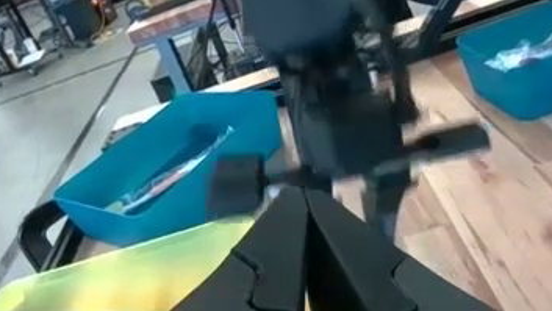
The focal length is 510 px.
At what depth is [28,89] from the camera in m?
4.996

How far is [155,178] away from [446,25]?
0.462 metres

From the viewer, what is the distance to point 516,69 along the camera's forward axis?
1.624 feet

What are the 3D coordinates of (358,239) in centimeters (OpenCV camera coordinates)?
(1.3, 1.3, 8.2)

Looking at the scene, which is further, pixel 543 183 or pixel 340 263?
pixel 543 183

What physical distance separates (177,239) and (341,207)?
1.219ft

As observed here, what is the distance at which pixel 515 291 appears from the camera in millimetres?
366

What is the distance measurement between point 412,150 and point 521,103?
263 mm

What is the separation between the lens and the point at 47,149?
11.546ft

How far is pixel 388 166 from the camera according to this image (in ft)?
1.002

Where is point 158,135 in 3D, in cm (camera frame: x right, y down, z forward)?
(-16.8, -2.9, 71.7)

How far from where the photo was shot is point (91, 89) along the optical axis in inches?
172.71

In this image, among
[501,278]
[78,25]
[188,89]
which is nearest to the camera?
[501,278]

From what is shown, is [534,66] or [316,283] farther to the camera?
[534,66]

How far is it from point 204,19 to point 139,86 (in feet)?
8.032

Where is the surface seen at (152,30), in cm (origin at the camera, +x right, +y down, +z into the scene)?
(-42.5, -42.9, 170.5)

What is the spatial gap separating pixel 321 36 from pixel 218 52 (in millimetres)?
2630

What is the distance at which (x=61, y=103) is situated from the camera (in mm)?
4315

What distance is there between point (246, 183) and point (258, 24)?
0.333ft

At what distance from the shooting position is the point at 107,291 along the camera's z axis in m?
0.472

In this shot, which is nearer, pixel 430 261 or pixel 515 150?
pixel 430 261

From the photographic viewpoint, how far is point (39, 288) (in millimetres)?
467

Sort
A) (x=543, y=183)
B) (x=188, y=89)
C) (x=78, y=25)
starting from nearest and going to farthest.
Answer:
(x=543, y=183)
(x=188, y=89)
(x=78, y=25)
